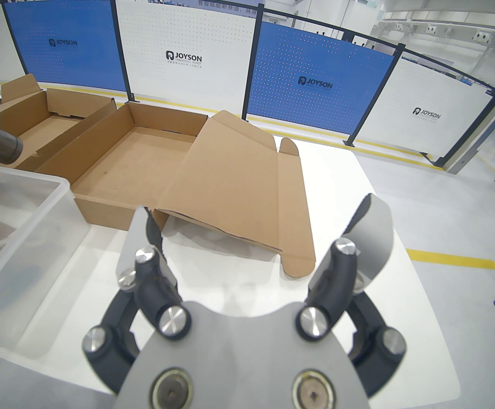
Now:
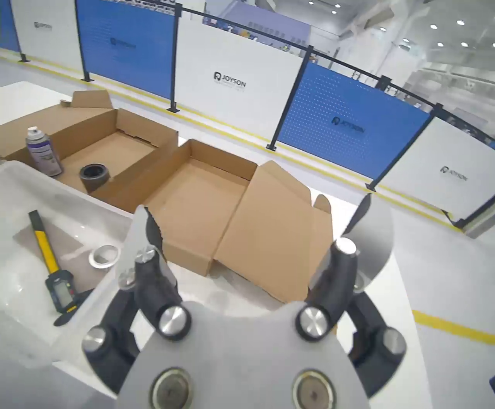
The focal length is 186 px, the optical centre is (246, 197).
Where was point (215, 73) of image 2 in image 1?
[167, 53]
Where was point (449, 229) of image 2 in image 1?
[429, 169]
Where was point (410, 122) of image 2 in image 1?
[376, 68]
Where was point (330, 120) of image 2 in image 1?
[296, 81]
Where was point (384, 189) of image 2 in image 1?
[361, 143]
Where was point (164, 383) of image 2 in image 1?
on the gripper
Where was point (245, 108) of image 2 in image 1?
[208, 85]
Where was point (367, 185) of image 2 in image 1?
[345, 142]
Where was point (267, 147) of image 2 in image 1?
hidden
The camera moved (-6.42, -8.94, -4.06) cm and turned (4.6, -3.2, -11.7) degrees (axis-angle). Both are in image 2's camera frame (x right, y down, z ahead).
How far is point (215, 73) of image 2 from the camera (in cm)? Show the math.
Same point in image 1: (167, 53)
Lens distortion: too large to triangulate
Depth ≈ 216.4 cm
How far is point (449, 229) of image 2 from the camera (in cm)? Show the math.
Same point in image 1: (429, 169)
Lens distortion: too large to triangulate
Depth ≈ 220.1 cm
